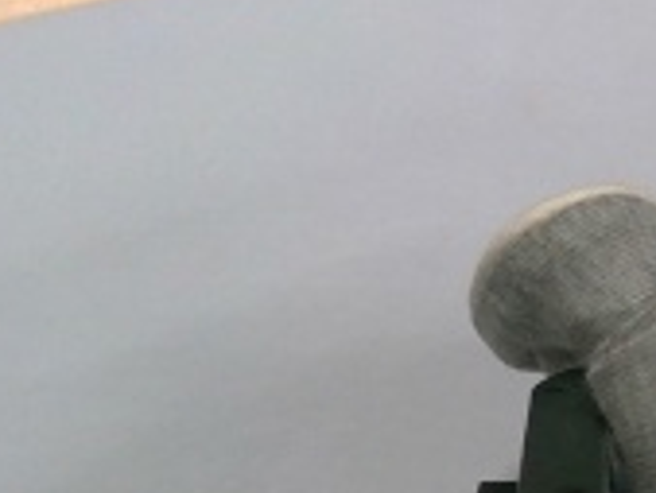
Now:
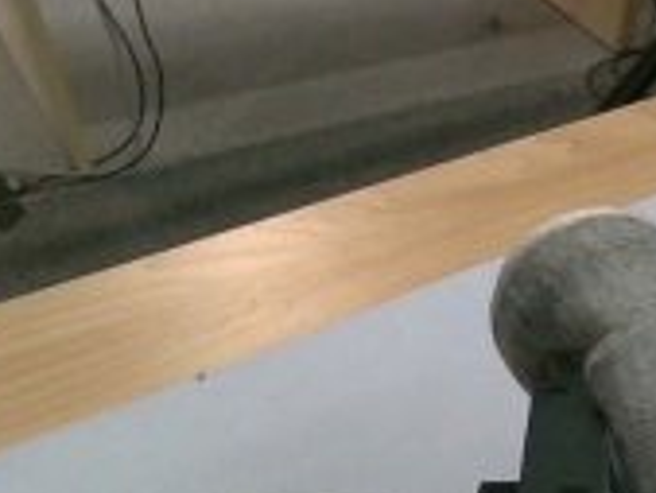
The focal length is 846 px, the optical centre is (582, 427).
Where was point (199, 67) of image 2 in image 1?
out of view
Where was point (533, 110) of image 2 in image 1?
out of view
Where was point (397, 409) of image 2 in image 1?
out of view
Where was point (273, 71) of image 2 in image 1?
out of view
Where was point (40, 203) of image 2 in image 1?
out of view
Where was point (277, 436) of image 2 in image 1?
out of view
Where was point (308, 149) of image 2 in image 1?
out of view
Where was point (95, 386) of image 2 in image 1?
out of view
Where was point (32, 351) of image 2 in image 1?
out of view
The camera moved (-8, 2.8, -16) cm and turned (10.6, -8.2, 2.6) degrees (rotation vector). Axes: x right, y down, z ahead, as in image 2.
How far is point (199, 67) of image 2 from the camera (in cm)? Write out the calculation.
In image 1: out of view, so can't triangulate
Estimated depth ~ 169.1 cm
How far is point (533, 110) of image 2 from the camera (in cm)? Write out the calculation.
In image 1: out of view, so can't triangulate
Estimated depth ~ 174.3 cm
